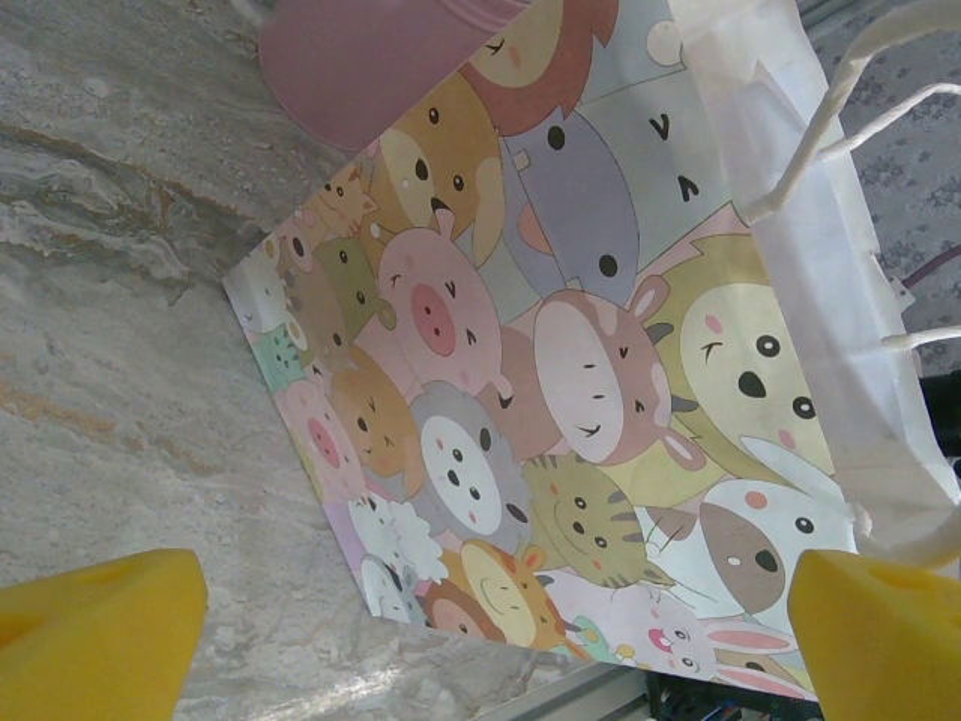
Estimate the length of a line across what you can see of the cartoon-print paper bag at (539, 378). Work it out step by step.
Real size ≈ 20.3 cm
Endpoints: (428, 96), (654, 669)
Size in pixels = √((654 - 428)² + (669 - 96)²) = 616 px
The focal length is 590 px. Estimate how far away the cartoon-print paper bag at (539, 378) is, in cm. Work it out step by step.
Depth = focal length · real size / size in pixels = 590 · 20.3 / 616 = 19.4 cm
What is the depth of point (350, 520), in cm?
31.9
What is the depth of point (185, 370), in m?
0.30
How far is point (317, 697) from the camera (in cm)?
31.1
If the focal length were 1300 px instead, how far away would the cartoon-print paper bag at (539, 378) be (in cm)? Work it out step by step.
Depth = focal length · real size / size in pixels = 1300 · 20.3 / 616 = 42.8 cm
